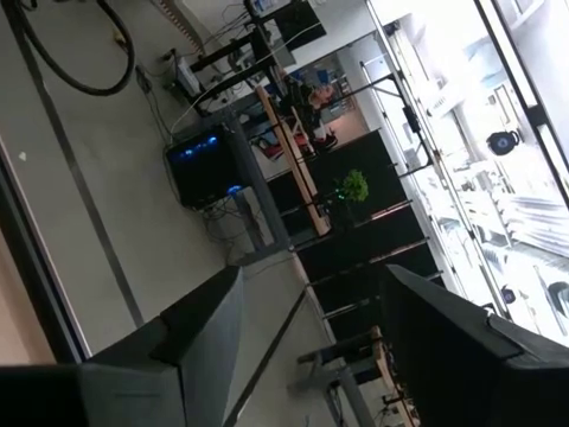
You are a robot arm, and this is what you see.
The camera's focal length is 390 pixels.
Question: Report the depth value at the point at [314, 33]. Round it.
Answer: 3.4 m

Question: Quick one: depth of the point at [362, 32]? Round it.
Answer: 4.3 m

Question: depth of the point at [424, 39]
Round it.
Answer: 4.0 m

Question: So is the point at [503, 23] further from the camera than 6 m, would you say? Return a boolean.
Answer: false

Question: Which one is closer to the lens, the point at [148, 147] or the point at [438, 222], in this image?
Answer: the point at [148, 147]

Question: Give me the range from the camera to the point at [247, 376]. Round it.
Answer: 2.6 m

Question: Compute the norm of the vector from the point at [438, 222] to the point at [424, 39]. Round it.
Answer: 1.9 m

